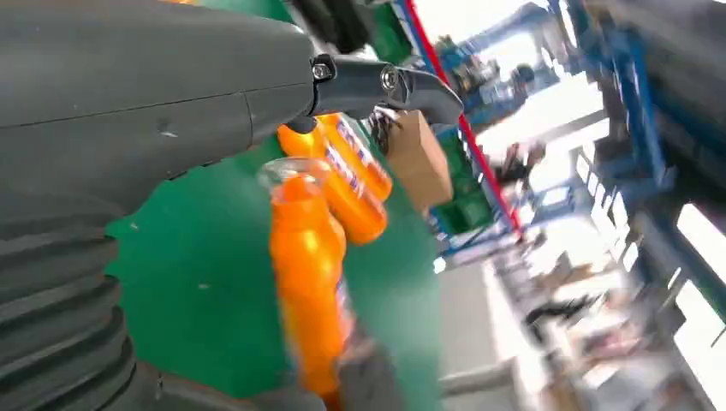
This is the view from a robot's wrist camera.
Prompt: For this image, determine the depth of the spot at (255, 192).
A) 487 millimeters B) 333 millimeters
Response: A

